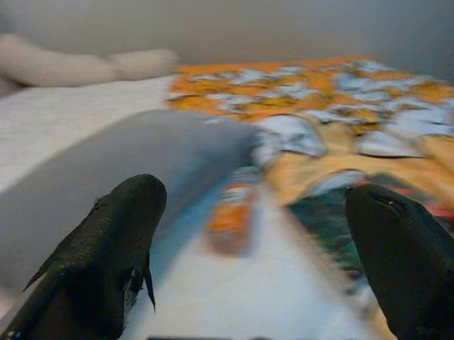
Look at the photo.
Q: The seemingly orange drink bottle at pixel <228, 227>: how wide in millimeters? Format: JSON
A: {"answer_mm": 47}
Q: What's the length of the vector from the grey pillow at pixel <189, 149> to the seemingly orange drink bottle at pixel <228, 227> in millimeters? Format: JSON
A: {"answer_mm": 126}
